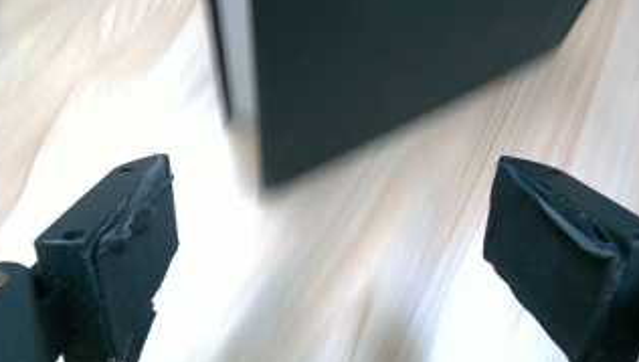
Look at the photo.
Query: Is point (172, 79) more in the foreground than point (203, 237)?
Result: no
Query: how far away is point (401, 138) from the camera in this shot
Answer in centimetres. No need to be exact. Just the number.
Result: 16
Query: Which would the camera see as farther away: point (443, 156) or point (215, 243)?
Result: point (443, 156)
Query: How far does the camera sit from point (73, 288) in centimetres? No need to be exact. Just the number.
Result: 6
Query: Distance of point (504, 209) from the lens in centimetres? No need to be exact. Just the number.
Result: 9
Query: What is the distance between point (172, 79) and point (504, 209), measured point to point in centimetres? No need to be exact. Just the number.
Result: 14
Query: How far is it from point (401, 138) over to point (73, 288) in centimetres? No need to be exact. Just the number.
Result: 12
